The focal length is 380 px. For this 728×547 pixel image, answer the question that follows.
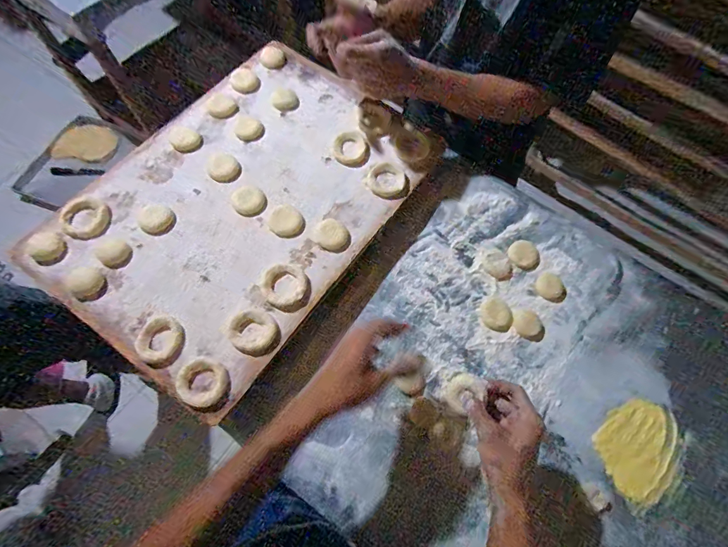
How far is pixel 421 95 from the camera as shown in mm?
670

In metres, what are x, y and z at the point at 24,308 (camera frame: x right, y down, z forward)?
(-0.418, 0.044, 0.479)

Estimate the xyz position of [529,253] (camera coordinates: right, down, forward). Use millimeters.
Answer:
(285, -33, 635)

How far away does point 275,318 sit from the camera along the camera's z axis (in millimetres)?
543

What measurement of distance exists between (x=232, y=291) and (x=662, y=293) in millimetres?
696

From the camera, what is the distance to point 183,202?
0.609 meters

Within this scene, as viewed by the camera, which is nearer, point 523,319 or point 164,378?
point 164,378

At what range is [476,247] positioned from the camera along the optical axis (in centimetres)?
65.6

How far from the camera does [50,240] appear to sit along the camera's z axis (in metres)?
0.589

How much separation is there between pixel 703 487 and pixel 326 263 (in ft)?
1.998

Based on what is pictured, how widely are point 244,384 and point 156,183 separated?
36.4cm

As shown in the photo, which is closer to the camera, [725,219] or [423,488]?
[423,488]

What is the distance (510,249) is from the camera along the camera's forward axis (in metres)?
0.645

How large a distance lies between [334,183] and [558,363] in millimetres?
464

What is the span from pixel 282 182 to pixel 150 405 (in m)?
0.385

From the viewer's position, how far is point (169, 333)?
528mm

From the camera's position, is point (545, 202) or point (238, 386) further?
point (545, 202)

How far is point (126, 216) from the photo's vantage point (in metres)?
0.597

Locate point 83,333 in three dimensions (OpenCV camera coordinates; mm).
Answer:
(-365, 80, 502)

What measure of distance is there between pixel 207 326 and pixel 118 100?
99.5cm

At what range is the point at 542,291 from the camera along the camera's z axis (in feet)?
2.047
